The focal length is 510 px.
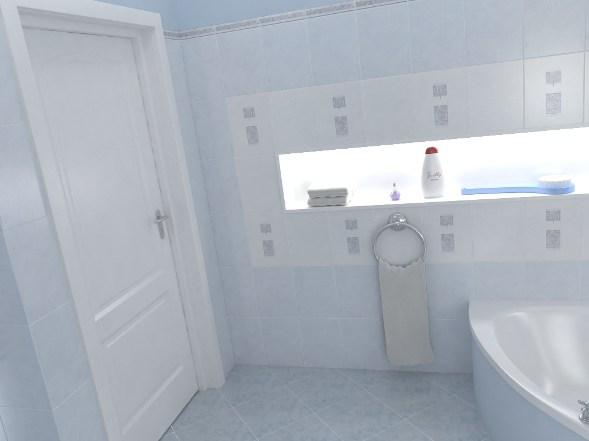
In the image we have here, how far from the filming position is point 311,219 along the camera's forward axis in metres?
2.88

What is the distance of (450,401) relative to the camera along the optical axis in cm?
265

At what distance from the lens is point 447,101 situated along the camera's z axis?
2.51 m

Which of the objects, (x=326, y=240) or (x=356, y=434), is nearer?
(x=356, y=434)

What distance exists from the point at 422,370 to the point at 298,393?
28.7 inches

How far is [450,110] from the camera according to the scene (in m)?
2.52

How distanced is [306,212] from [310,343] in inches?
32.4

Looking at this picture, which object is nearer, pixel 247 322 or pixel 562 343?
pixel 562 343

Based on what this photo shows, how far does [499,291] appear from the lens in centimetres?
270

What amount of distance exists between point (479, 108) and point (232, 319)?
1889 millimetres

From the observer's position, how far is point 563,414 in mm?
1788

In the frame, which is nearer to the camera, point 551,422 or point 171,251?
point 551,422

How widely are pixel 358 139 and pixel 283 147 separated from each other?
0.41m

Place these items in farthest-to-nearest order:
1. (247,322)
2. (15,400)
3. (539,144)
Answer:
1. (247,322)
2. (539,144)
3. (15,400)

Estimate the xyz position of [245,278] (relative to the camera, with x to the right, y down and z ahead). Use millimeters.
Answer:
(-299, 356, 3106)

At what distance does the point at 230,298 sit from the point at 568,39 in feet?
7.43

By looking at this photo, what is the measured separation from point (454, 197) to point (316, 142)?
787 millimetres

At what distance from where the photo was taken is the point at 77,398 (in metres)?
1.93

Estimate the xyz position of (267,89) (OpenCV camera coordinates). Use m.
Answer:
(-0.14, -0.71, 2.75)

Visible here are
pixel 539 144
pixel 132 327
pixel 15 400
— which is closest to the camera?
pixel 15 400

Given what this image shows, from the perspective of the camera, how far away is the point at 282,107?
9.02ft

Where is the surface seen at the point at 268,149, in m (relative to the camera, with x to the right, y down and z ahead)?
(-0.15, -0.40, 2.84)

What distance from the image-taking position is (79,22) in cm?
214
